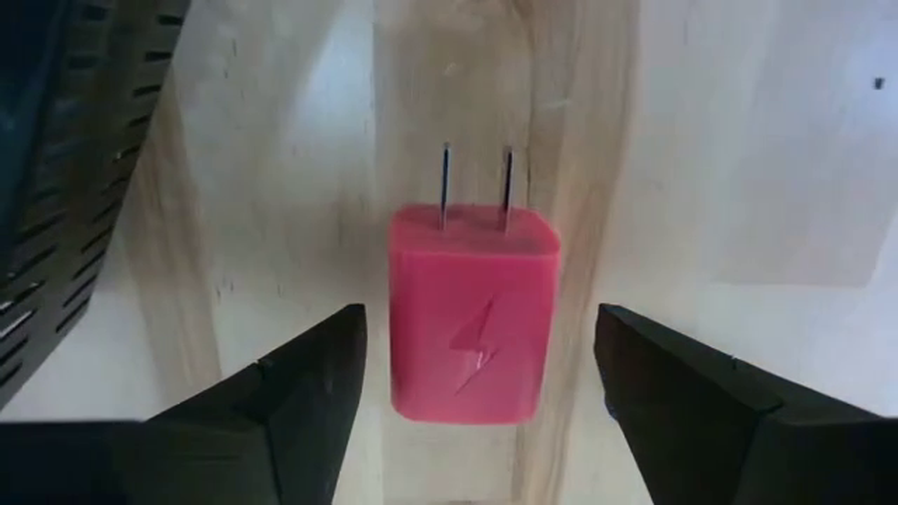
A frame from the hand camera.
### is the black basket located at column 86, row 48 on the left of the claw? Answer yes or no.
Yes

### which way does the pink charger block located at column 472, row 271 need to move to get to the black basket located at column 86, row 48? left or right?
left

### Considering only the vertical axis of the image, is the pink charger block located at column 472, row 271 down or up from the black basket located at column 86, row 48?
down

